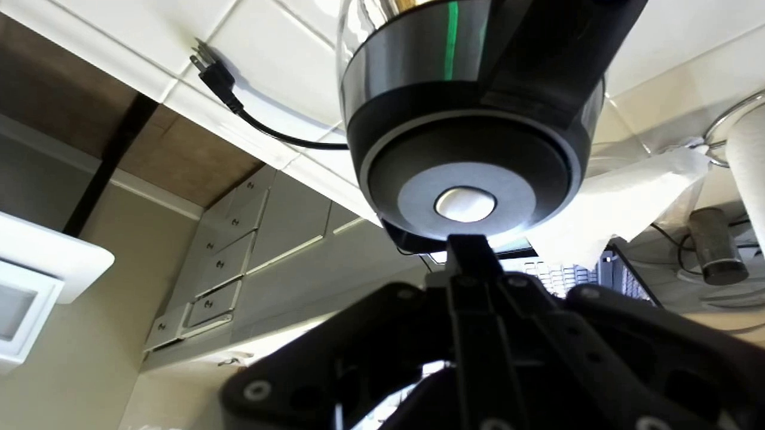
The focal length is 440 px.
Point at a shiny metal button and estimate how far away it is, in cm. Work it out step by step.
Position in the image: (464, 205)
Endpoints: (436, 202), (493, 208)
Span in the image = √((493 − 436)² + (208 − 202)²) = 57 px
Physical span ≈ 2.7 cm
Distance = focal length × physical span ÷ span in the image = 440 × 2.7 ÷ 57 = 20.8 cm
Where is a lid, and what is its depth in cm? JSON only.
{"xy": [469, 169], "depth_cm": 18.3}
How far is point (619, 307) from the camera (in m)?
0.11
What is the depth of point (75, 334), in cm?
194.4
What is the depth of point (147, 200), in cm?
235.5
